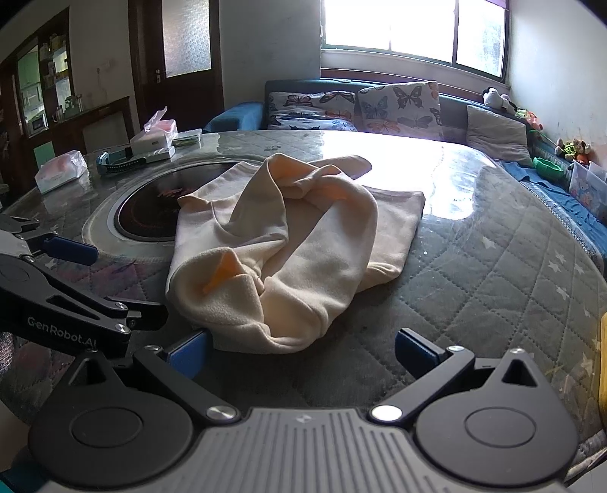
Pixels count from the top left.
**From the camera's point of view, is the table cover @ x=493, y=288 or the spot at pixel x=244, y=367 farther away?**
the table cover @ x=493, y=288

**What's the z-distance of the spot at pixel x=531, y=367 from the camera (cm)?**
6.0 cm

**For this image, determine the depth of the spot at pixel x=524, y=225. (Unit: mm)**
310 mm

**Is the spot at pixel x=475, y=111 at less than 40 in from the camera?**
no

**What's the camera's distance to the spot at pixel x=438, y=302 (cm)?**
21.1 cm

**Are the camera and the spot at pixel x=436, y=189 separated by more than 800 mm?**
no

